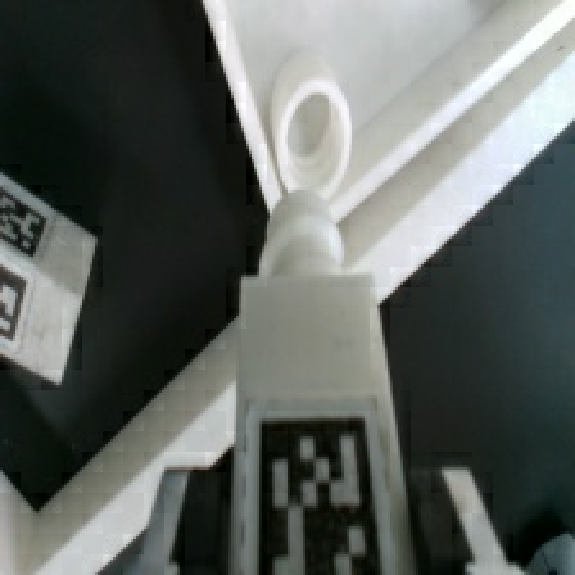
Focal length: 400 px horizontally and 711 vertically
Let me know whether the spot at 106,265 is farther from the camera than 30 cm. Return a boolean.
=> False
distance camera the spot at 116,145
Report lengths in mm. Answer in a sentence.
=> Measured from the camera, the spot at 116,145 is 190 mm away.
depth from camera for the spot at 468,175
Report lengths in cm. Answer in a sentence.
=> The range from the camera to the spot at 468,175 is 19.7 cm.
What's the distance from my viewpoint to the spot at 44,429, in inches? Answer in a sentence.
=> The estimated depth of the spot at 44,429 from the camera is 9.0 in.
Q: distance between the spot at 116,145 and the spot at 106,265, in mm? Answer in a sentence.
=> The 3D distance between the spot at 116,145 and the spot at 106,265 comes to 38 mm.
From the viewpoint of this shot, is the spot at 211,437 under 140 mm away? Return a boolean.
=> False
